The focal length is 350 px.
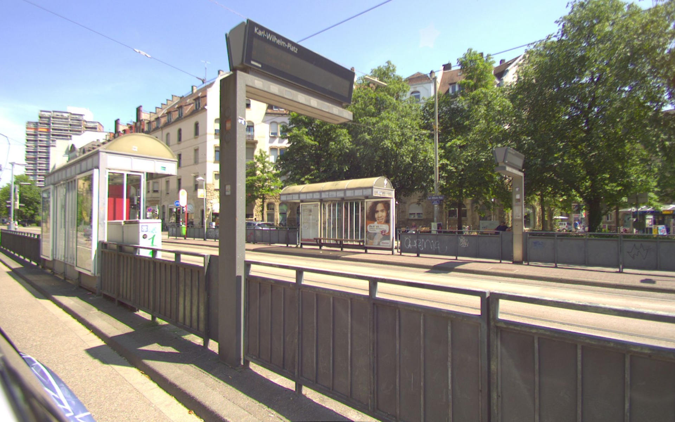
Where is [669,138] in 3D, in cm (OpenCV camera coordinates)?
(1262, -260, 1312)

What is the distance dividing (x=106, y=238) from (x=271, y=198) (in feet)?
130

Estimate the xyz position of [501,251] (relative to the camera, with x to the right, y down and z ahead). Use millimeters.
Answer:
(5206, 1257, 10802)

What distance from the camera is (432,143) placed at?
25.7 metres

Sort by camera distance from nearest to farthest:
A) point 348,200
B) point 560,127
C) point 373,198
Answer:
point 373,198
point 348,200
point 560,127

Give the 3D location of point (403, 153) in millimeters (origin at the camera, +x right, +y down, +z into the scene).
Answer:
(4566, -3499, 22394)

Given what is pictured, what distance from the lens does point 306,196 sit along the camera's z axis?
48.5 ft

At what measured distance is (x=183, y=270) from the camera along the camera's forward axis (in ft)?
33.3

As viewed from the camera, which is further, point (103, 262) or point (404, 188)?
point (404, 188)

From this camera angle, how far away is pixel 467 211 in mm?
45337

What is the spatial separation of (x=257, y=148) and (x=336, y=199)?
32610 millimetres

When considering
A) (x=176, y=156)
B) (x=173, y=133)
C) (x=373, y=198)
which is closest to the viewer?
(x=176, y=156)

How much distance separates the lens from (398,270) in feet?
34.1

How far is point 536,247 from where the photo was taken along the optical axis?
10.1m

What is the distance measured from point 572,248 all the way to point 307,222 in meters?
10.3

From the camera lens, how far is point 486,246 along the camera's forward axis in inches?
438

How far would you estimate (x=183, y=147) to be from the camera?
48.4 m

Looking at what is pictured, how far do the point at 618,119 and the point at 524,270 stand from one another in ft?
42.8

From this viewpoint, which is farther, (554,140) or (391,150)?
(391,150)

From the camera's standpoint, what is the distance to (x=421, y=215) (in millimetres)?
43098

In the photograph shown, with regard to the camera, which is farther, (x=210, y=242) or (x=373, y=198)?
(x=210, y=242)

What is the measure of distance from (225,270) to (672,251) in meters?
11.3

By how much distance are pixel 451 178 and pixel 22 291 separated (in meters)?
23.3
